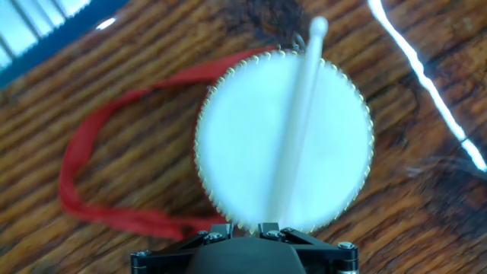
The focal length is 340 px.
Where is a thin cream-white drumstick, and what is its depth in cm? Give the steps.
Location: (299, 121)
Opposite edges: (288, 118), (308, 123)
Size in the image = √((308 − 288)² + (123 − 118)²) = 21 px
Physical size ≈ 1.8 cm
Depth = focal length × physical size ÷ size in the image = 340 × 1.8 ÷ 21 = 29.1 cm
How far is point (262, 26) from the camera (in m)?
0.413
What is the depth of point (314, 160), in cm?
30.1
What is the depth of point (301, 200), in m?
0.302
